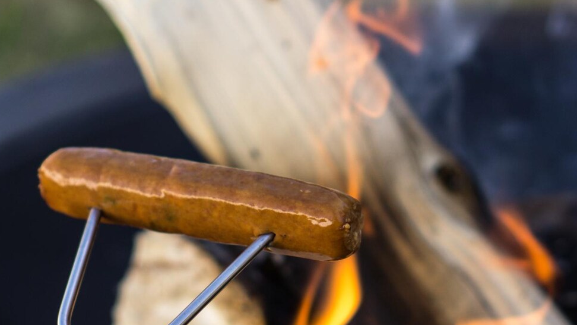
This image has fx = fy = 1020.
**Teleop here, how wide is the grilled sausage seen at (203, 202) so I can set the jaws?**
2.9 cm

**How long is the grilled sausage seen at (203, 202)?**
13.1 cm

